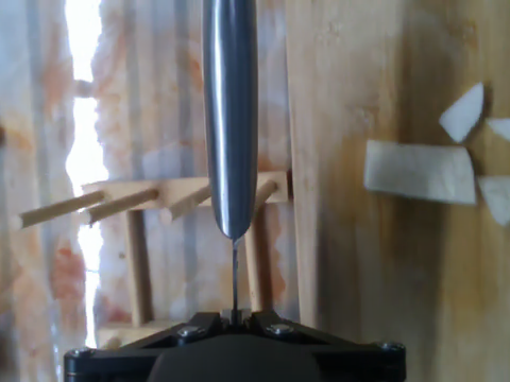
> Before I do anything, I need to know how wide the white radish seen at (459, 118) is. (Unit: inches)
0.7 in wide.
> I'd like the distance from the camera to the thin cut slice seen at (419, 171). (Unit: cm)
That's 29.5 cm.
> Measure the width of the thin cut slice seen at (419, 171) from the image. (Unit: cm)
It's about 3.3 cm across.
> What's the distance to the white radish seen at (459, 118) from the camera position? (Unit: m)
That's 0.297 m.
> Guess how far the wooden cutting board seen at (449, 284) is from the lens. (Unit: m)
Roughly 0.314 m.
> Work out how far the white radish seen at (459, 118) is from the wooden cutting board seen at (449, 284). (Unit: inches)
About 4.2 in.
